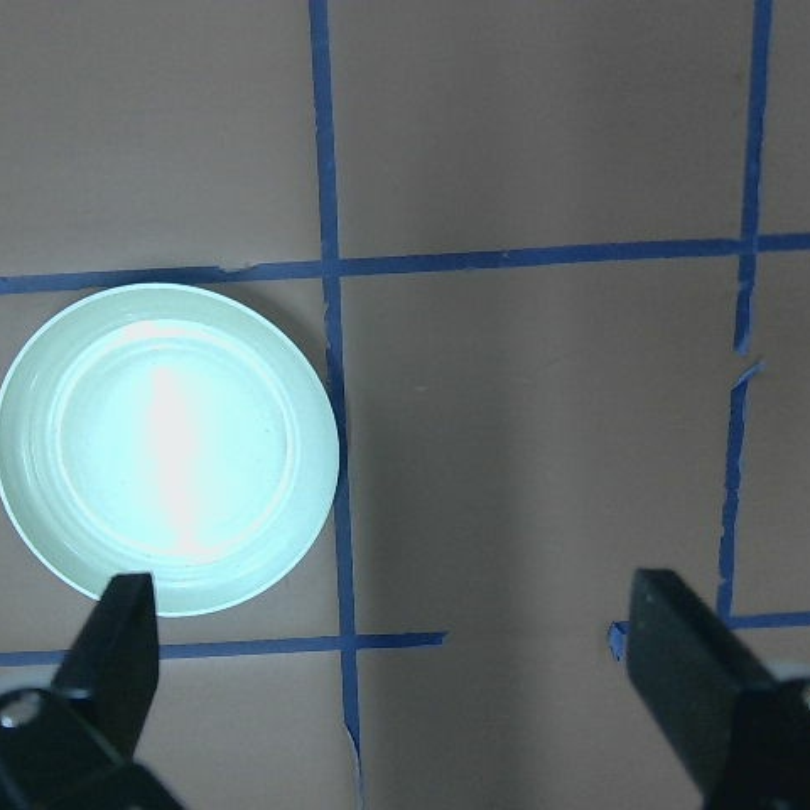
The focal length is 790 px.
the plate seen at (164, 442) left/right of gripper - left
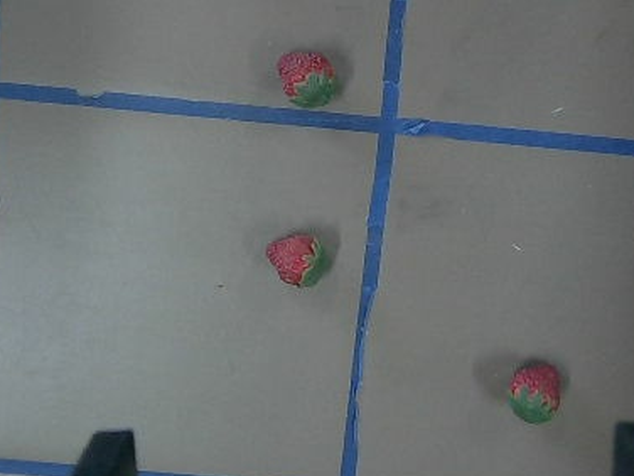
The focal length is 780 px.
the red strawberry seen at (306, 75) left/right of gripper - left
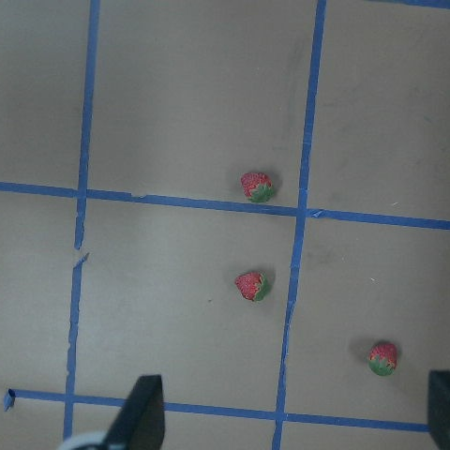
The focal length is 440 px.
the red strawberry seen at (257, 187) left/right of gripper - left
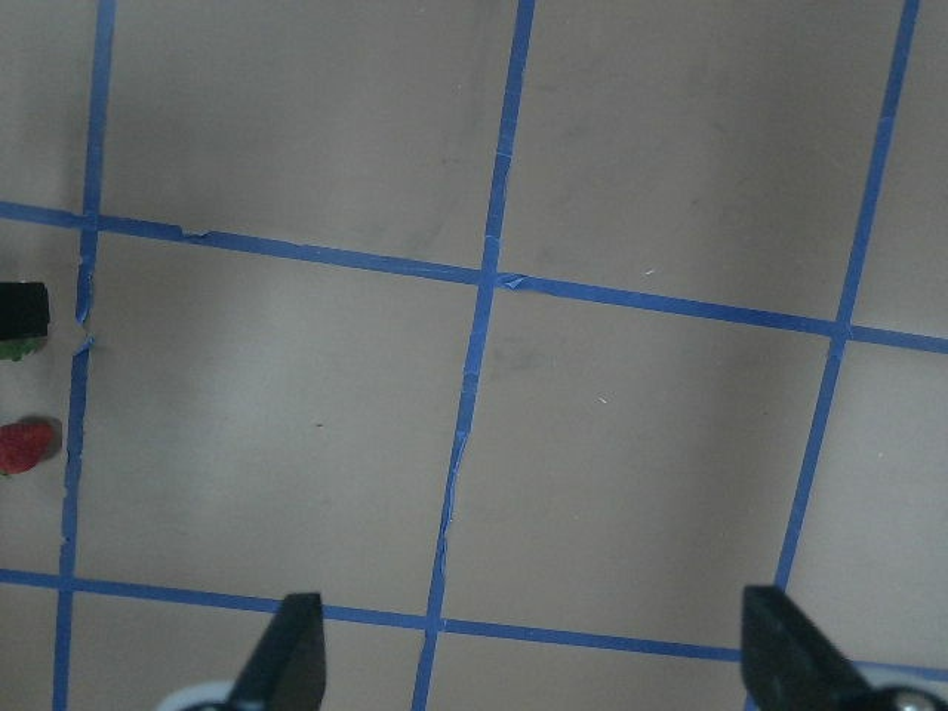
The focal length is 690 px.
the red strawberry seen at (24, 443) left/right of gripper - left
